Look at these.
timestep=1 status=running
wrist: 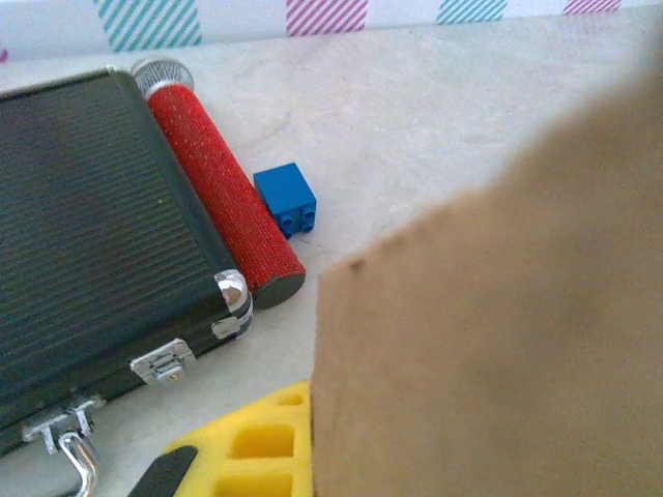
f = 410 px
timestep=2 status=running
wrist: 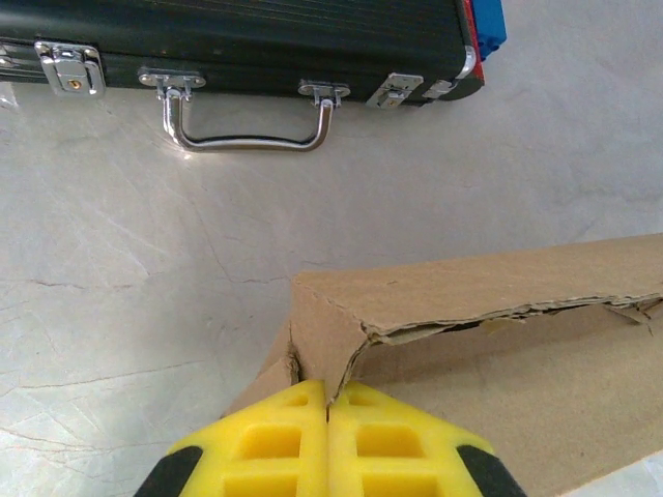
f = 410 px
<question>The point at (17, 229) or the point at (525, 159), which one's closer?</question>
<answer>the point at (17, 229)</answer>
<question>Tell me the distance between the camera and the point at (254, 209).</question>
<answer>26.5cm</answer>
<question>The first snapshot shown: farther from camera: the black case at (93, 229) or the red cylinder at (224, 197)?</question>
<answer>the red cylinder</answer>
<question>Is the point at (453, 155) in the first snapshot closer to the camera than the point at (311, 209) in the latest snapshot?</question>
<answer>nope</answer>
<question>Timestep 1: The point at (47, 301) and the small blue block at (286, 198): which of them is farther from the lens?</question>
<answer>the small blue block at (286, 198)</answer>
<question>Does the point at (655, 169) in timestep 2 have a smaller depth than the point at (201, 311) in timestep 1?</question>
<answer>nope</answer>
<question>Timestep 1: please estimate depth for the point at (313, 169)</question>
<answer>33.1cm</answer>
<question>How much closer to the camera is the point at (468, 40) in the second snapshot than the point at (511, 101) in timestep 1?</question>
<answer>13.0cm</answer>
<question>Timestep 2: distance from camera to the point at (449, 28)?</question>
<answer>26.8cm</answer>
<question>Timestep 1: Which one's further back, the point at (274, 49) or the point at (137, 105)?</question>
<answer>the point at (274, 49)</answer>
